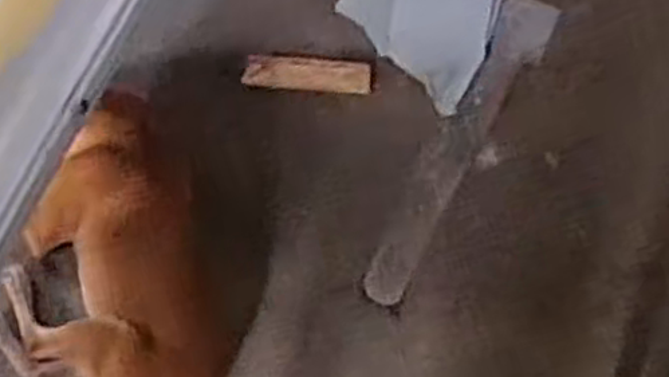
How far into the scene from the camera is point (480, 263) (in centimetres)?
131.3

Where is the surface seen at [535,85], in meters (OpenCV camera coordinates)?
(0.326, -0.168, 1.468)

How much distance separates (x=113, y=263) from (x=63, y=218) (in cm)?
10.0

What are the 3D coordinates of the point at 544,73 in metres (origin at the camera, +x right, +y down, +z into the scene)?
(0.341, -0.187, 1.469)

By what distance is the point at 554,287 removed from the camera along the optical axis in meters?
1.320

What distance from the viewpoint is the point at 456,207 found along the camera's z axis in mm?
1301

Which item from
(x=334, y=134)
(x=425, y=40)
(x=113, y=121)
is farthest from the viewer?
(x=334, y=134)

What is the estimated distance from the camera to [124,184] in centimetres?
128.4

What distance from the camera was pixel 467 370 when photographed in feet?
4.239

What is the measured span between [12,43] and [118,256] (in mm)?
664

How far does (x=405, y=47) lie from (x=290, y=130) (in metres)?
0.545

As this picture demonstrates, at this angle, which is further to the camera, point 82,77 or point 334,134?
point 334,134

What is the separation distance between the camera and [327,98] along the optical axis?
1480 mm

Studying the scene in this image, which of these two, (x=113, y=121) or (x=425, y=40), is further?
(x=113, y=121)

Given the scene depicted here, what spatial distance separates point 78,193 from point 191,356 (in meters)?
0.290

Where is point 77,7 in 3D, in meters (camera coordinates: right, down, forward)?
(-0.201, -0.141, 0.676)

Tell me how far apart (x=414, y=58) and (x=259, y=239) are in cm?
48.5

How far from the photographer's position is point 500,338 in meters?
1.304

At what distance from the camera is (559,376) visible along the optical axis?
4.270ft

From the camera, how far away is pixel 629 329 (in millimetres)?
1315

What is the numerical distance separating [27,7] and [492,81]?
51.2 cm

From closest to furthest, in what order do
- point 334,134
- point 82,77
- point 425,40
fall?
1. point 82,77
2. point 425,40
3. point 334,134
